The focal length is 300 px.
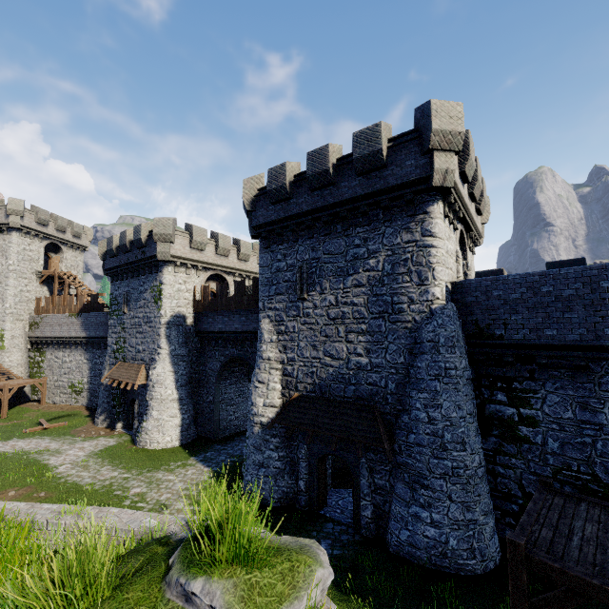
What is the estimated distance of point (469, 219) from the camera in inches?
629

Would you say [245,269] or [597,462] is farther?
[245,269]

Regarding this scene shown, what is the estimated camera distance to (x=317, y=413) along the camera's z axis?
45.8ft

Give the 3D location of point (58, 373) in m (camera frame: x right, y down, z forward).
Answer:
(-27.92, 7.83, 34.56)

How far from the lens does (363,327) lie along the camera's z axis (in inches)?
530

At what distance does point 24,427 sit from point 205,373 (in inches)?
694

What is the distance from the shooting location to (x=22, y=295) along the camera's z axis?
3578 centimetres

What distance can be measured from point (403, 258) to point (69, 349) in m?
37.9

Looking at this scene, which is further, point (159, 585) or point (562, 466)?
point (562, 466)

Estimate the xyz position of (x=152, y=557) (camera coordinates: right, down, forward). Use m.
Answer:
(-2.05, 3.41, 4.11)

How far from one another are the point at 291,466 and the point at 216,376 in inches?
427

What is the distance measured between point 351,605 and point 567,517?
660 centimetres

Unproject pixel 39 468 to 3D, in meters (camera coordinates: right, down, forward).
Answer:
(-16.28, 10.08, 18.70)

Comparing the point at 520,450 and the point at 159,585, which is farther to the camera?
the point at 520,450

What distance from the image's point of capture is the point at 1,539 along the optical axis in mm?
4797

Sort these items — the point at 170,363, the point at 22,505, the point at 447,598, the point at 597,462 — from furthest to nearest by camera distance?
1. the point at 170,363
2. the point at 597,462
3. the point at 447,598
4. the point at 22,505

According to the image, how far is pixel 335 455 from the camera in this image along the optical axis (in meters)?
13.8

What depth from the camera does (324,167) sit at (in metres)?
14.0

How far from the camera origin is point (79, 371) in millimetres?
33344

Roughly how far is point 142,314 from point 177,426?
374 inches

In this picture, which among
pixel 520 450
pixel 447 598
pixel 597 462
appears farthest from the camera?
pixel 520 450

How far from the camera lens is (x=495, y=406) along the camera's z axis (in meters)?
12.0

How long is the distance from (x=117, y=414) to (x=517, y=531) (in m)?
28.7
